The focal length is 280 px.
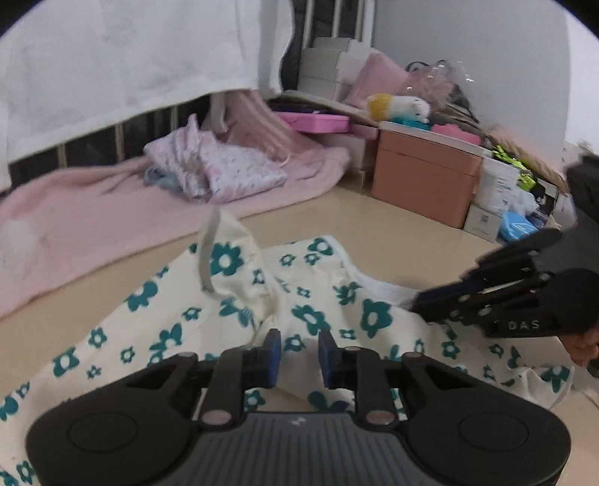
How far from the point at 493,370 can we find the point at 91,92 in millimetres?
646

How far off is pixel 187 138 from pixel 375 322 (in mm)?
465

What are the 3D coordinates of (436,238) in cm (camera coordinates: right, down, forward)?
(22.7, -5.0, 41.5)

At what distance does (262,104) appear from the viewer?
1.643 ft

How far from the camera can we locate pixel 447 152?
0.384 m

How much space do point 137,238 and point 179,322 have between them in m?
0.184

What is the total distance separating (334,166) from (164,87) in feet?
1.242

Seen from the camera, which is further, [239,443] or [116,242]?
[116,242]

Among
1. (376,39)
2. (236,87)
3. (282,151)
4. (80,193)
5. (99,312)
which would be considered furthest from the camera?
(376,39)

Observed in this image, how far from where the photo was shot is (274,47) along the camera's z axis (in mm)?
474

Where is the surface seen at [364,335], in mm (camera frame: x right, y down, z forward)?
(43, 44, 174)

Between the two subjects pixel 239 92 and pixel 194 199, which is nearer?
pixel 194 199

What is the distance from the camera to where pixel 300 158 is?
56.1cm

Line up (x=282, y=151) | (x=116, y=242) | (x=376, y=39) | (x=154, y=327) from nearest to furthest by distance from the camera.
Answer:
(x=154, y=327)
(x=116, y=242)
(x=282, y=151)
(x=376, y=39)

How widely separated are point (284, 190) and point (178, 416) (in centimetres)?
42.3

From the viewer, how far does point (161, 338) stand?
0.154 m

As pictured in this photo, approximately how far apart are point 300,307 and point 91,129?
48.3 cm

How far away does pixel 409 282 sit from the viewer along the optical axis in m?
0.289

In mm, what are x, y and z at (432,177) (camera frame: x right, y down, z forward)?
(228, -156, 416)

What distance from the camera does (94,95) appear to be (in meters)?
0.311

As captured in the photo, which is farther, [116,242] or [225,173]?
[225,173]

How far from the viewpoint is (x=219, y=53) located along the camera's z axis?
1.323 ft

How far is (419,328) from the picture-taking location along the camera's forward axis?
0.594 feet
